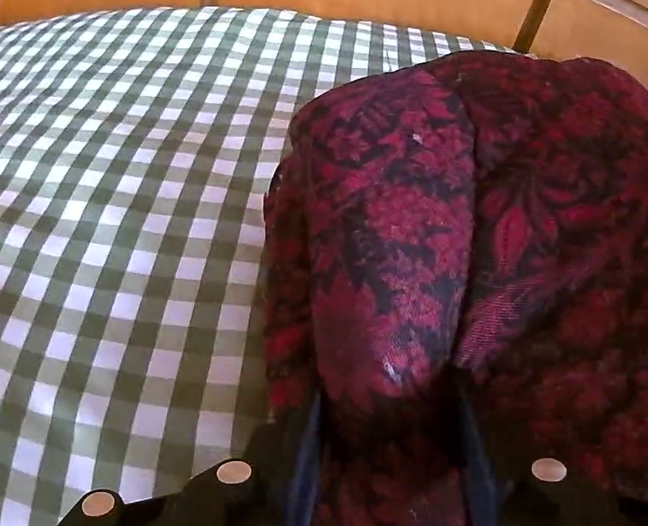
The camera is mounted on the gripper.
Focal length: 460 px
Depth to the spot at pixel (293, 57), please. Round it.
The depth is 42 centimetres.

Guess how far the spot at pixel (307, 434) is from the lens. Round it.
It's about 9 centimetres away.

Let me know the depth of the spot at pixel (417, 287). Round it.
About 12 centimetres.

From this vantage point, how far off is the spot at pixel (132, 425)? Round it.
It's about 19 centimetres away.

Give me the range from the camera to the spot at pixel (556, 504). Round it.
That's 6 centimetres.

What depth does the camera see the spot at pixel (417, 436) at? Round it.
It's roughly 11 centimetres from the lens.

please estimate depth for the spot at pixel (112, 97)
Round it.
35 centimetres from the camera.

